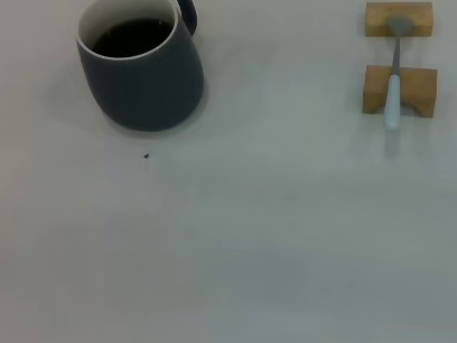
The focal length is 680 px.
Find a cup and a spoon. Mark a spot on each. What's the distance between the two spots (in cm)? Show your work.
Cup: at (146, 79), depth ~ 54.1 cm
Spoon: at (394, 101), depth ~ 56.9 cm
Gap across the image ~ 20.0 cm
Depth gap = 56.9 - 54.1 = 2.8 cm
Straight-line distance = sqrt(gap across the image**2 + depth gap**2) = sqrt(20.0**2 + 2.8**2) = 20.2 cm
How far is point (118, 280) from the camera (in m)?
0.518
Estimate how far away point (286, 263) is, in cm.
52.3
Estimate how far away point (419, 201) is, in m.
0.551
